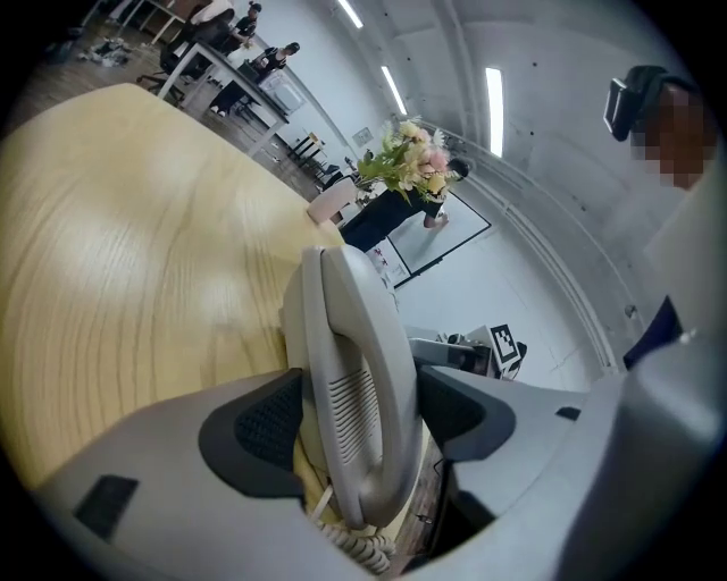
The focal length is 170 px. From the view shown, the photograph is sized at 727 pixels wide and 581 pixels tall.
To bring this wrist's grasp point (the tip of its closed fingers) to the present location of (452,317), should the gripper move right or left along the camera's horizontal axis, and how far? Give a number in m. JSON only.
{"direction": "right", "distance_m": 1.639}

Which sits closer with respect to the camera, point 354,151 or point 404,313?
point 404,313

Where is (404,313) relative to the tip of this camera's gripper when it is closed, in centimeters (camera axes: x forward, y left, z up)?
(320.3, -82.9, -46.1)

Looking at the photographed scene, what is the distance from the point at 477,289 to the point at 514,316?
79.9 centimetres

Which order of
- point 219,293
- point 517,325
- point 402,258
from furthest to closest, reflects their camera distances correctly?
1. point 517,325
2. point 402,258
3. point 219,293

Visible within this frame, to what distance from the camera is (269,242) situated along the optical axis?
0.219 metres

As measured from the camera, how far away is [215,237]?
0.141 m

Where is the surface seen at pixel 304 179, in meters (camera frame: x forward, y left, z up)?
(3.824, 1.465, 2.756)

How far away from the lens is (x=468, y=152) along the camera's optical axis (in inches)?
110.02

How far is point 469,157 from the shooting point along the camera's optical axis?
2782mm

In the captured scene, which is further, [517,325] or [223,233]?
[517,325]

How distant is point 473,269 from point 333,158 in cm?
544.7

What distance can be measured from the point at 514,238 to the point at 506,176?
4.070 feet

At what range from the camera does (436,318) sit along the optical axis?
9.957ft

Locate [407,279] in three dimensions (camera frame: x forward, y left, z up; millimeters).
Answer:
(1679, -445, 82)

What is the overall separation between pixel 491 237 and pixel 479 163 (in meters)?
1.651

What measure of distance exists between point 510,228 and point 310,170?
5587 mm

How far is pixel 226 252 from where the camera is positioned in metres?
0.148

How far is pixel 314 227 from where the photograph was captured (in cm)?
38.9

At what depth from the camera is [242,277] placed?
154mm

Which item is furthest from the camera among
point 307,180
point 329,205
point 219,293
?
point 307,180

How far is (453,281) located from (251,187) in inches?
132.18

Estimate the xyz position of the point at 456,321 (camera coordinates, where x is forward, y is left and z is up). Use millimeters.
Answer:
(2864, -1699, -618)

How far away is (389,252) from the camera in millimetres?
3465

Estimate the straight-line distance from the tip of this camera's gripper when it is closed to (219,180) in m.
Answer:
0.298

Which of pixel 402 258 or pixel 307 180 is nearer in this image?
pixel 402 258

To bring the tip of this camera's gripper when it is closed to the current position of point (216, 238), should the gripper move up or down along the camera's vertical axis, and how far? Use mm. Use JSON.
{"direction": "up", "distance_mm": 104}
